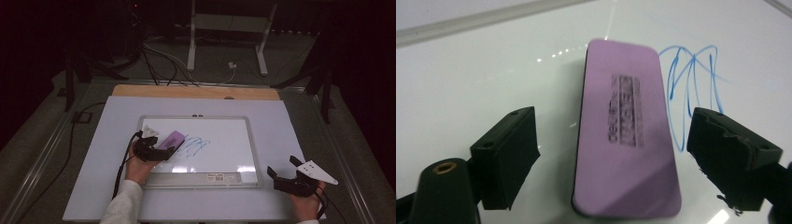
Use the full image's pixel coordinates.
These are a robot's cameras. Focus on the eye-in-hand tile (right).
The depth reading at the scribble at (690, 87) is 17.0cm.
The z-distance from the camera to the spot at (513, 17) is 17.9cm.
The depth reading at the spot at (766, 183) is 6.6cm.
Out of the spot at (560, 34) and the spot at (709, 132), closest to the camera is the spot at (709, 132).
